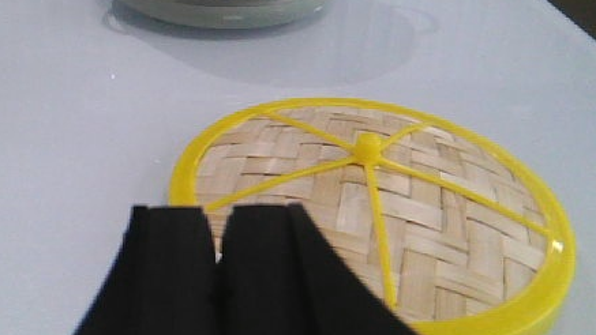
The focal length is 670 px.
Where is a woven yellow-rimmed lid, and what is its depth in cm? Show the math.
Location: (448, 226)
Edge pixels: (212, 125), (564, 296)
Size in pixels = √((564 - 212)² + (296 - 125)²) = 391 px
Physical size ≈ 21.7 cm
Depth = focal length · physical size / size in pixels = 670 · 21.7 / 391 = 37.2 cm
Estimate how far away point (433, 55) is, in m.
0.60
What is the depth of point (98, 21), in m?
0.64
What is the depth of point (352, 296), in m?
0.09
